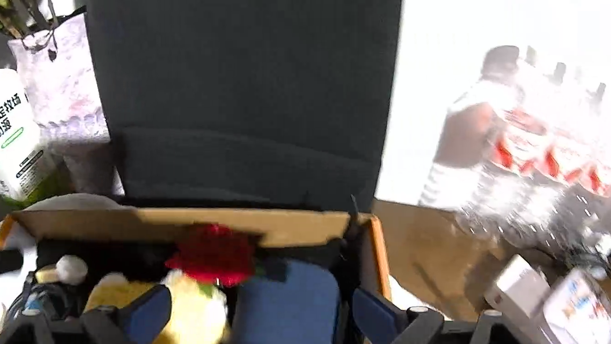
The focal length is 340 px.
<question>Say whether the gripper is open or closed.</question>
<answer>Open</answer>
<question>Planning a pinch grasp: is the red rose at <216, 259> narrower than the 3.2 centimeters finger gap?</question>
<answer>no</answer>
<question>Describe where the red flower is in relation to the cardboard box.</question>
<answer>The red flower is in the cardboard box, next to a dark blue object.</answer>
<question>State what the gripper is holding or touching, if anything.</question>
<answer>Nothing that can be seen</answer>
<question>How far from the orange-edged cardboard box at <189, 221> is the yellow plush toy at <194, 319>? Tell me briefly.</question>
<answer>Looks like 7.6 centimeters.</answer>
